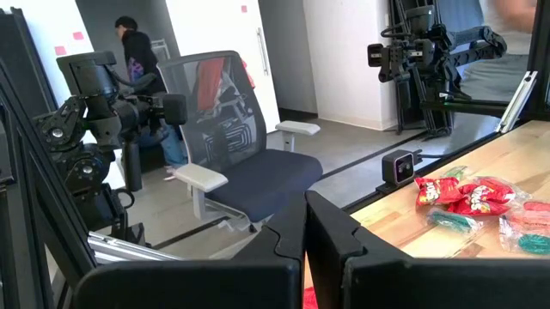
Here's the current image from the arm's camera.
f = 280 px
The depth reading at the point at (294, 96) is 4.13 metres.
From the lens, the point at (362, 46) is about 3.02 metres away.
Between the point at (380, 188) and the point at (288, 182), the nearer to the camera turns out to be the point at (380, 188).
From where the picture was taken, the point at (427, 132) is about 2.88 metres away.
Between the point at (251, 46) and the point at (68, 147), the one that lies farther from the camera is the point at (251, 46).
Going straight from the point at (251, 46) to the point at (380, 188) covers 3.07 metres.
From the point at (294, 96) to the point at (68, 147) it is 3.86 metres.
